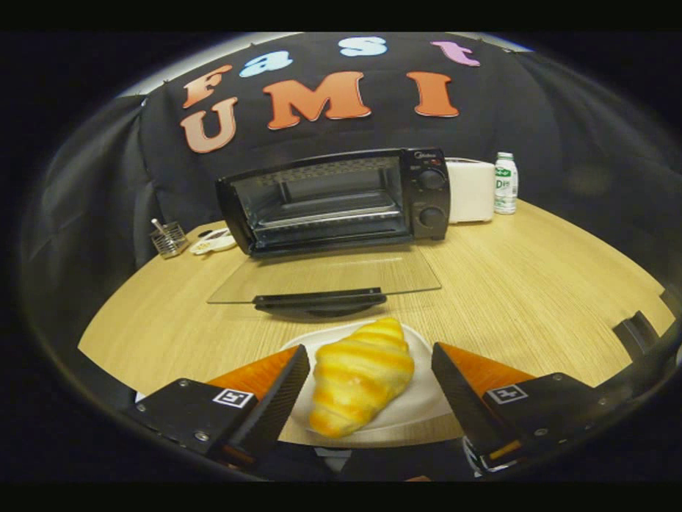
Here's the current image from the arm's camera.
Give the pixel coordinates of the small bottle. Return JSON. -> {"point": [505, 184]}
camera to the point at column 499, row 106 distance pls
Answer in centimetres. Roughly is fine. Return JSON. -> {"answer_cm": 54}
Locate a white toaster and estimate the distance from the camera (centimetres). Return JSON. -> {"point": [470, 189], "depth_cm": 40}
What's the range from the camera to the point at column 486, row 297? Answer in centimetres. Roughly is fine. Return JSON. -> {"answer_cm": 24}
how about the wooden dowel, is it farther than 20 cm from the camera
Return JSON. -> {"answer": null}
